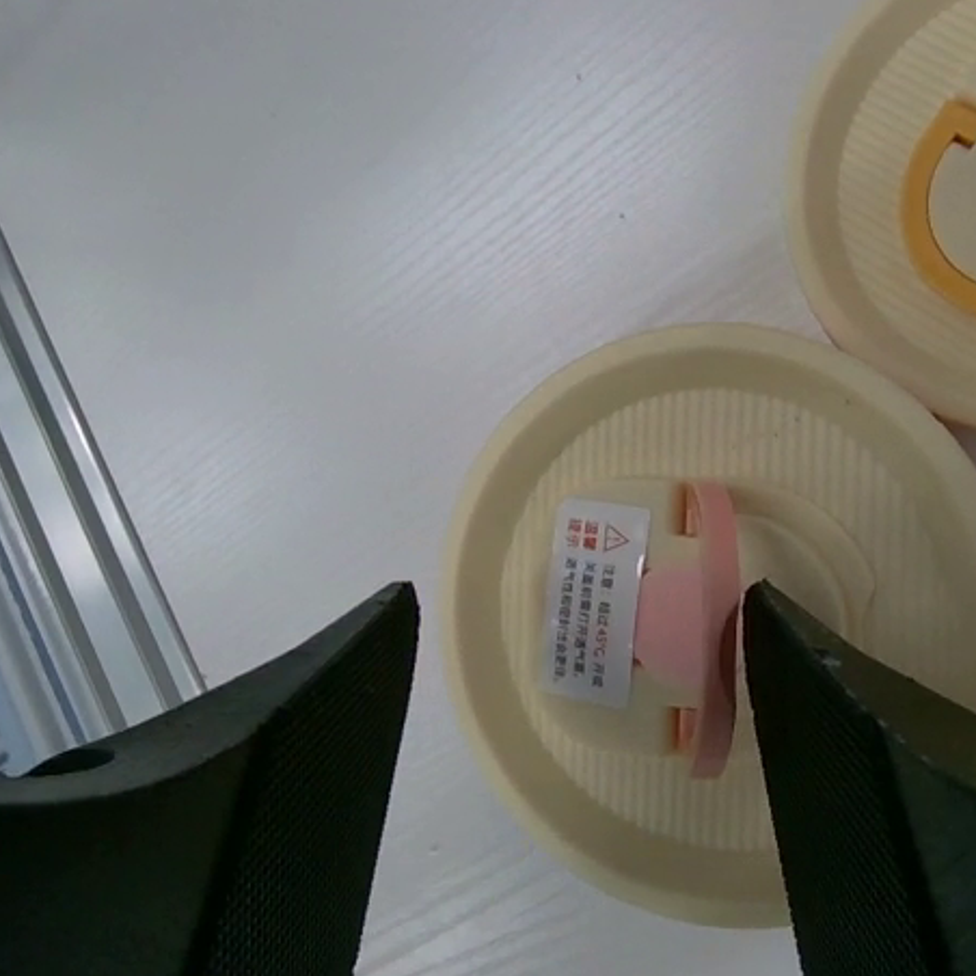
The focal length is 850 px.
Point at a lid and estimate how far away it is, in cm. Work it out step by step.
Pixel: (692, 465)
Edges: (503, 794), (930, 417)
Size in the image = sqrt((930 - 503)**2 + (794 - 417)**2) = 570 px
Physical size ~ 11.4 cm
Distance from the camera = focal length * physical size / size in the image = 850 * 11.4 / 570 = 17.0 cm
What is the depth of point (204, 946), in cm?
7.0
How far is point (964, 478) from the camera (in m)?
0.14
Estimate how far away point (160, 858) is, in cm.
6.3
